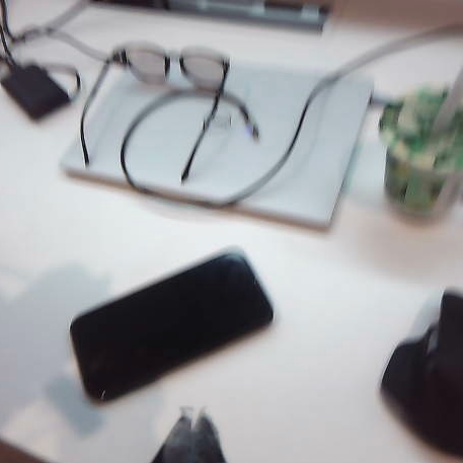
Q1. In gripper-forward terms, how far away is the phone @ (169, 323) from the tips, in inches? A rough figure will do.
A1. 9

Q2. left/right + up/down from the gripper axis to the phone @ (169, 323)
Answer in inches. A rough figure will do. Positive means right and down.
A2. [-2, 7]

